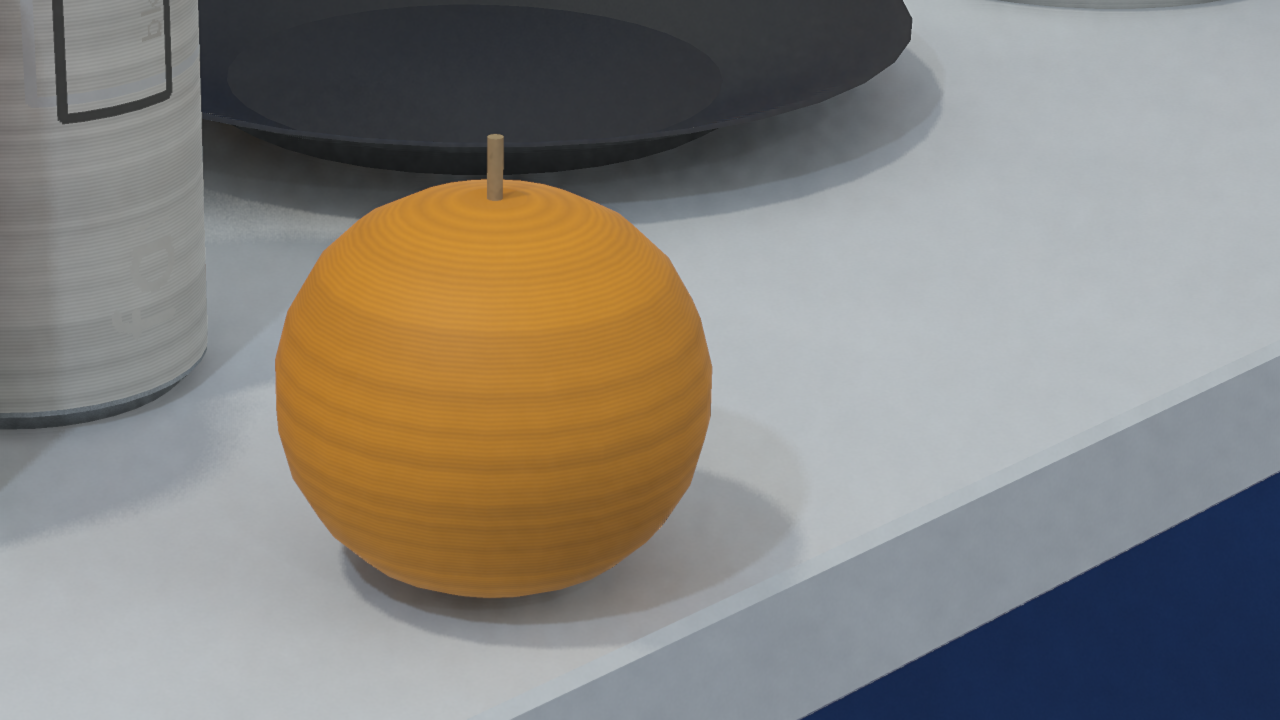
closer to viewer the plate at <527, 74> vs pixel <419, 381>: pixel <419, 381>
pixel <427, 1> depth estimate: 83 cm
3D dist the plate at <527, 74> to pixel <303, 252>: 12 cm
camera depth of pixel <699, 42>: 80 cm
